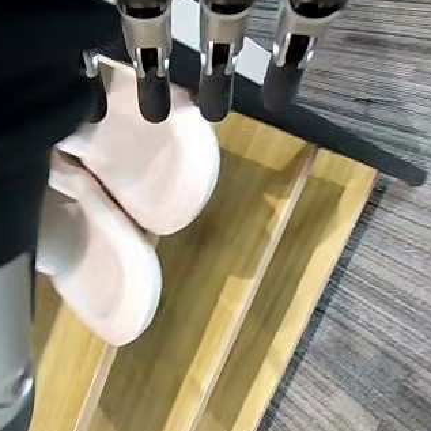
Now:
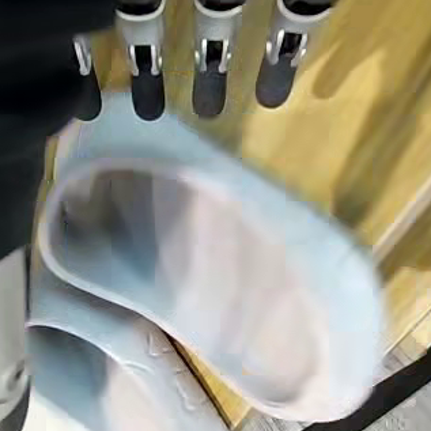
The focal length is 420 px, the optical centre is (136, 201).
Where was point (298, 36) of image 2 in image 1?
on the gripper
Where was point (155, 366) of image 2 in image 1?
out of view
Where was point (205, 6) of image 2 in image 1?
on the gripper
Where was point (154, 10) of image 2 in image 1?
on the gripper
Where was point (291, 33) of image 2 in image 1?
on the gripper
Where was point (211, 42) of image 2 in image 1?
on the gripper
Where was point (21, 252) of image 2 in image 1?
on the gripper
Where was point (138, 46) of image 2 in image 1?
on the gripper
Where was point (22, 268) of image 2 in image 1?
on the gripper
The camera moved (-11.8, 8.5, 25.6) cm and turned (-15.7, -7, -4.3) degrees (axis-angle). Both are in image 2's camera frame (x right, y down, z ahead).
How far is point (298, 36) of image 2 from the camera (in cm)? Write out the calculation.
Same point in image 1: it moves with the camera, so can't triangulate
Depth ~ 13.0 cm
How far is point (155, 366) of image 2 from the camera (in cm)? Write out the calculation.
Same point in image 1: out of view, so can't triangulate
Depth ~ 23.4 cm
